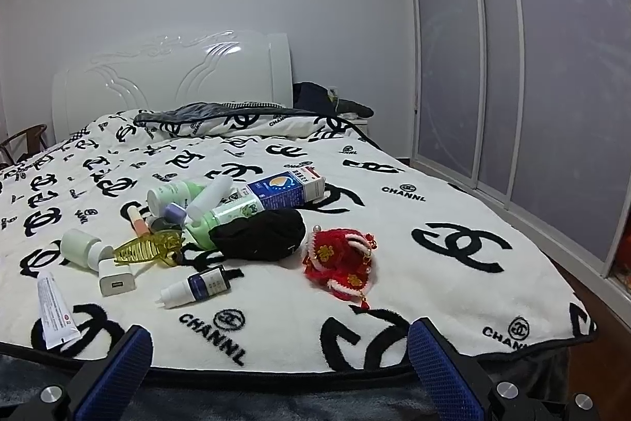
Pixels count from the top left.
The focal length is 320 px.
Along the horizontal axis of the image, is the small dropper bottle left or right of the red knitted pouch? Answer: Left
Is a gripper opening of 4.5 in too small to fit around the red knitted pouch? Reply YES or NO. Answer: NO
